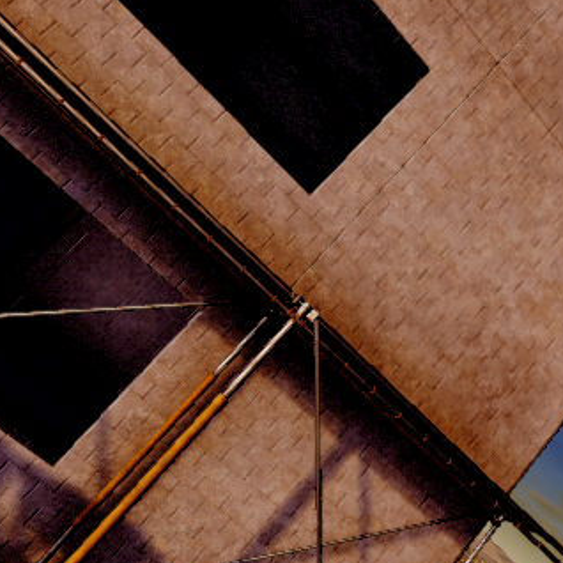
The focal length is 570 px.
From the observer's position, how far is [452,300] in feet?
22.9

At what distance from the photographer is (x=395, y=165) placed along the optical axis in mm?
6915

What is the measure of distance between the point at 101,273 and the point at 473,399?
13.5m

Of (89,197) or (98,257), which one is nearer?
(89,197)

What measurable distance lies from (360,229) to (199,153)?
1.96 meters

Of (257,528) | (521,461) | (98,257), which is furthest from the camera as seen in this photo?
(98,257)

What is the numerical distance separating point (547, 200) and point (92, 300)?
13992mm

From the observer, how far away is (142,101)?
255 inches

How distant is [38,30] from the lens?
6.35m

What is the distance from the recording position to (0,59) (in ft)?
20.6

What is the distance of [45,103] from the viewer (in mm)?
6325

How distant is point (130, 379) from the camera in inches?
699

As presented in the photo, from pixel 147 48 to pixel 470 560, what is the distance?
699cm

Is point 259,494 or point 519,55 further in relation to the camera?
point 519,55

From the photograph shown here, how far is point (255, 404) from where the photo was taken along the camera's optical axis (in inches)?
256

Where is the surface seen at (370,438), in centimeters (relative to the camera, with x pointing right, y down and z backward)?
(111, 194, -671)

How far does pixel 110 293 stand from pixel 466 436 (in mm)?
13337

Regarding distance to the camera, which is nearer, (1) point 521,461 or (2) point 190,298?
(2) point 190,298

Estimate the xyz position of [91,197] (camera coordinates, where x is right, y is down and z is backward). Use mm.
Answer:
(-1882, -807, -6346)

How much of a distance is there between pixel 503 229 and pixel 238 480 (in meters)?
4.55

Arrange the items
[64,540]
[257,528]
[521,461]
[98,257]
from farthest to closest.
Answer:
[98,257] > [521,461] > [257,528] > [64,540]

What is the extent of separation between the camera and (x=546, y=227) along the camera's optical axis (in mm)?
7238

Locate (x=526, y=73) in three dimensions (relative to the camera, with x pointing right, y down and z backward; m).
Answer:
(3.19, -2.66, -7.27)
